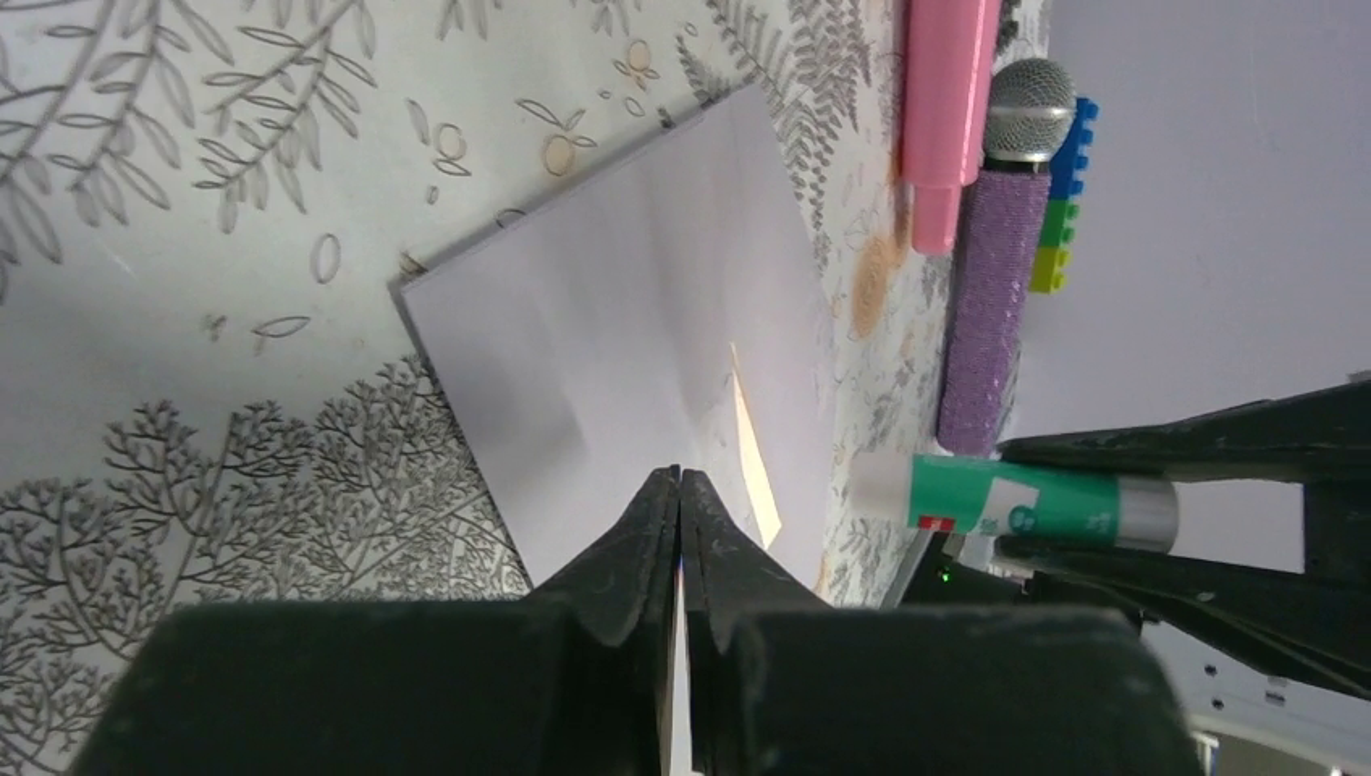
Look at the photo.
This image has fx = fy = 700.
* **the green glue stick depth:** 0.171 m
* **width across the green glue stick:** 0.017 m
